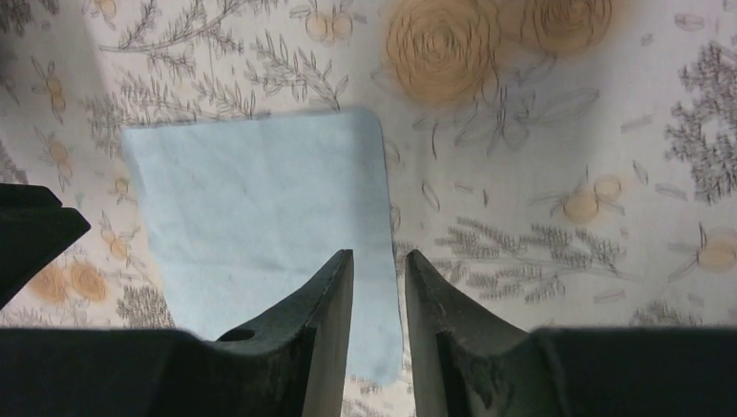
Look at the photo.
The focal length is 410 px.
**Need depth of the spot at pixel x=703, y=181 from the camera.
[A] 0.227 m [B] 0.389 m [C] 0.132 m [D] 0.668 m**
C

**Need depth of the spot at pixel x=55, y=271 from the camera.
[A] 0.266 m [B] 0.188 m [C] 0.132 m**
A

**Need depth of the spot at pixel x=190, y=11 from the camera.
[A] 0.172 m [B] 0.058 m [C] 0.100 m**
A

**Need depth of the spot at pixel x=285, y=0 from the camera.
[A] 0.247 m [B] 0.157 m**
B

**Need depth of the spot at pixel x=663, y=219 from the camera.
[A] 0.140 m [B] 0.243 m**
A

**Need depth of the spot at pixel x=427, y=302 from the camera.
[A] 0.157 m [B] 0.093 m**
B

